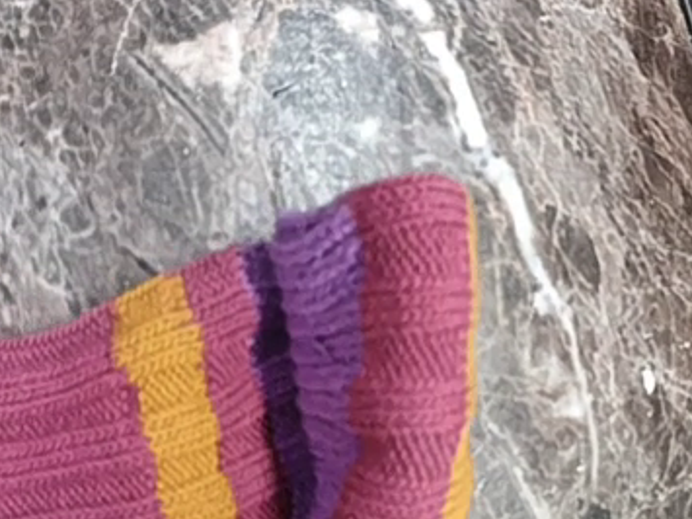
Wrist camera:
Which of these is closer to the viewer: the surface at (498, 500) or the surface at (197, 297)? Use a full sentence.
Out of the surface at (498, 500) and the surface at (197, 297), closest to the camera is the surface at (197, 297).
Range to the surface at (236, 116)? [centimetres] Use a full sentence.
In this image, the depth of the surface at (236, 116) is roughly 10.6 cm.
Say the depth of the surface at (186, 516). [centimetres] Use a full sentence.
The surface at (186, 516) is at a depth of 8.7 cm.
Calculate the distance from the surface at (236, 116) to the surface at (197, 297). [centimetres] Use a full sentence.
The distance separating the surface at (236, 116) and the surface at (197, 297) is roughly 3.2 cm.
What distance is the surface at (562, 377) from the camera at? [centimetres] Use a full sentence.
Measured from the camera, the surface at (562, 377) is 12.2 cm away.
How much distance separates the camera from the surface at (217, 223)? [centimetres] Use a full sentence.
The camera sees the surface at (217, 223) at a depth of 10.2 cm.
